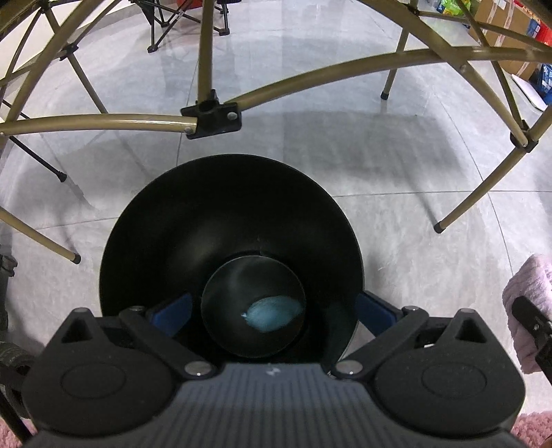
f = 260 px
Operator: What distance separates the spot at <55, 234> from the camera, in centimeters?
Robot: 49.4 centimeters
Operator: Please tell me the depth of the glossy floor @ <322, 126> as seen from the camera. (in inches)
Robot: 23.2 inches
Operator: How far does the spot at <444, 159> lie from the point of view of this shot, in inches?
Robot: 22.1 inches
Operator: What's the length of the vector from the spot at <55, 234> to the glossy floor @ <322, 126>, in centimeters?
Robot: 75.1 centimeters
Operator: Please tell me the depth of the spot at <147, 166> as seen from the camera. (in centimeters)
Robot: 55.5 centimeters
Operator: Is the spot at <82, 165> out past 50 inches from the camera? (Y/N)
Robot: N
